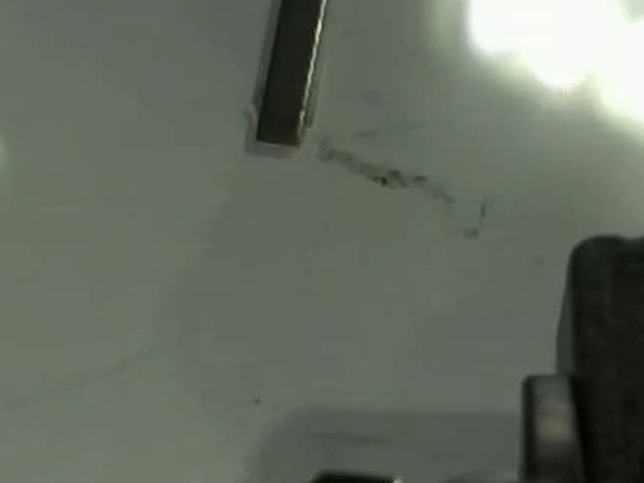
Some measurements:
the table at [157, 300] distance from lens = 25.1 cm
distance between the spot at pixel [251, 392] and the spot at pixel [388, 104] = 7.0 cm
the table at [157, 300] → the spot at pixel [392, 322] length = 5.1 cm
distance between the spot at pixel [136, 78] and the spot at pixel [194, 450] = 8.4 cm
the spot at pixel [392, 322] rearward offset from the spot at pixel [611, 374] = 9.0 cm
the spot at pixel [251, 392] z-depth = 24.2 cm
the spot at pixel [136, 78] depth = 26.5 cm
